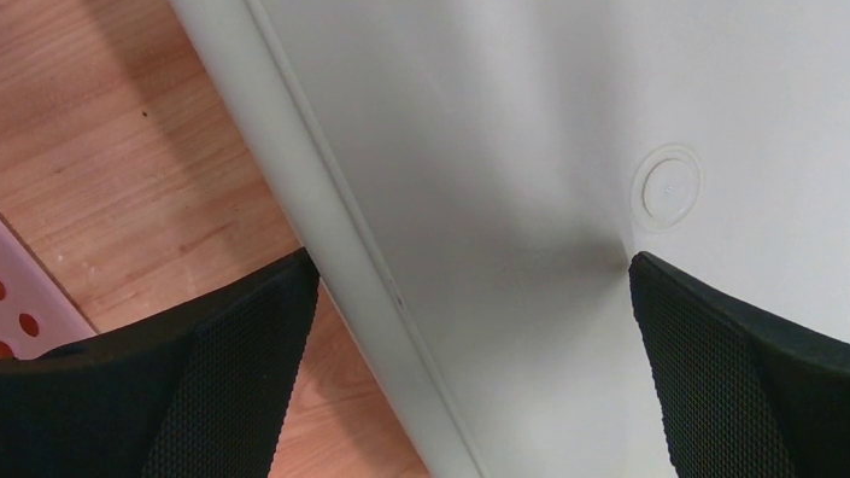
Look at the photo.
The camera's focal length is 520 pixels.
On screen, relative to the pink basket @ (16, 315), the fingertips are higher.
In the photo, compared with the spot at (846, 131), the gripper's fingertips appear lower.
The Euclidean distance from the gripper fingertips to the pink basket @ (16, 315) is 14.0 cm.
